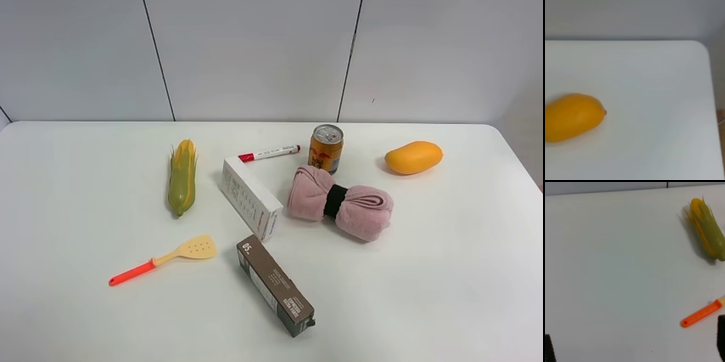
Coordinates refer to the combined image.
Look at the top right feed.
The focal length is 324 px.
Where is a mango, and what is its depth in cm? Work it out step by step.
Position in the image: (564, 116)
Edges: (556, 98), (573, 136)
Apparent span = sqrt((573 - 556)^2 + (136 - 98)^2) = 42 px
True span: about 6.3 cm
Distance = focal length * true span / apparent span = 324 * 6.3 / 42 = 48.6 cm
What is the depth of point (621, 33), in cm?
56.6
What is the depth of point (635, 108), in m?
0.554
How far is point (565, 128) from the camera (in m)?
0.481
